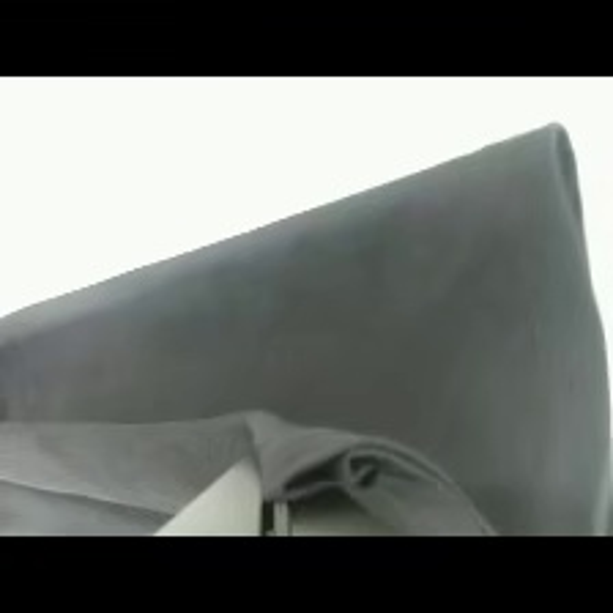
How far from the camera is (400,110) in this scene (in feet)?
0.68

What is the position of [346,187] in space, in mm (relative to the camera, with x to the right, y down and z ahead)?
(29, -56, 229)

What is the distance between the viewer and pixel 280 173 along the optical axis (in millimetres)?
249

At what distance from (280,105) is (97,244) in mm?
146

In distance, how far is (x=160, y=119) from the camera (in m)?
0.29

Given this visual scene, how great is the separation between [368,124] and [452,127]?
32mm

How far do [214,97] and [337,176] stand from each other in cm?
7.2

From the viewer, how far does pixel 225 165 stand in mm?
268

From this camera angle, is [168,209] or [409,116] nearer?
[409,116]

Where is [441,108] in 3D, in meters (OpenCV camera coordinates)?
(0.056, -0.074, 0.199)

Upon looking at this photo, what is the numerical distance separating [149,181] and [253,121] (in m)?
0.07

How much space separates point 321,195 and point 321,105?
0.03m

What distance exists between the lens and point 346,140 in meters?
0.23

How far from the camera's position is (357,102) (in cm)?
22.0

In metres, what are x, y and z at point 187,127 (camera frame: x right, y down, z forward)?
(-0.035, -0.095, 0.280)

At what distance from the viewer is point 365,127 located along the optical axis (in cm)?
21.9

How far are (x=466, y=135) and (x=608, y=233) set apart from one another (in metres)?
0.05

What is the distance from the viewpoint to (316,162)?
0.775 feet

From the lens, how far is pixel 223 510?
5.53 inches
